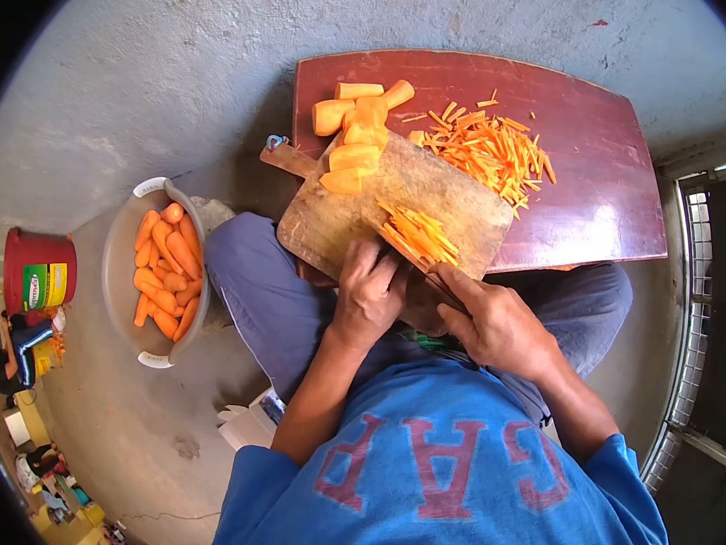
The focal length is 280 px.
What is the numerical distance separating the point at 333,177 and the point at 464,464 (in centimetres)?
38.6

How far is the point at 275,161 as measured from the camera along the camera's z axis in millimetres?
403

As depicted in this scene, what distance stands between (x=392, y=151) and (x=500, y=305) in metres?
0.270

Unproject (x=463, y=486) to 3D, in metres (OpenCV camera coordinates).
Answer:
(0.079, 0.177, 0.168)

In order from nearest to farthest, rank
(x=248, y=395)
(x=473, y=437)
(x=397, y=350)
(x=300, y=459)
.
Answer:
(x=473, y=437) < (x=300, y=459) < (x=397, y=350) < (x=248, y=395)

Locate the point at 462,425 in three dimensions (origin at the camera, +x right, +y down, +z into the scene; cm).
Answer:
(10.1, 15.8, 24.3)

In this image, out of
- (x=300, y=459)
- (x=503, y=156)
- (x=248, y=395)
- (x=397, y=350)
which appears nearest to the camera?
(x=300, y=459)

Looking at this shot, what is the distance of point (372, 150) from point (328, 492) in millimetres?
412

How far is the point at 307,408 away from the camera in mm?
327

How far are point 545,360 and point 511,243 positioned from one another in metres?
0.230

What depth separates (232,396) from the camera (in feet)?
3.007

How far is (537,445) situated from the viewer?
0.660 ft

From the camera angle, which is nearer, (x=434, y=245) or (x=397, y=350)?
(x=434, y=245)

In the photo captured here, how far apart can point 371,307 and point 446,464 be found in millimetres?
188

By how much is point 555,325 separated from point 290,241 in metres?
0.453

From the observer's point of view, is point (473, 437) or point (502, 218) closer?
point (473, 437)

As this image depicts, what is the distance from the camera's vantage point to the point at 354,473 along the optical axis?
0.650 ft

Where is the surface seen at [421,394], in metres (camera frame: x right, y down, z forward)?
(0.067, 0.142, 0.297)

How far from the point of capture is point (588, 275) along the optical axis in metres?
0.394

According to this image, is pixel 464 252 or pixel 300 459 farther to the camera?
pixel 464 252

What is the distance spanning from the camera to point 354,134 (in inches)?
14.48

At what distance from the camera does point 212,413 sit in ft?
3.031

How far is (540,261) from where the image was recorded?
40.3 cm
